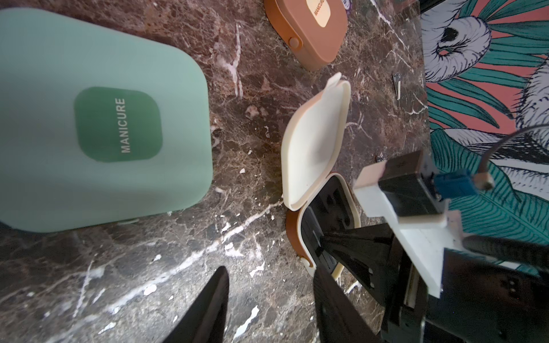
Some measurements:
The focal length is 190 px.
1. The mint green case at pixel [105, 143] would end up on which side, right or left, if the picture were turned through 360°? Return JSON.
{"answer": "left"}
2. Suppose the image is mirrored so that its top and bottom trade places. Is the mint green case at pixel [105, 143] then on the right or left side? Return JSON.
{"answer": "left"}
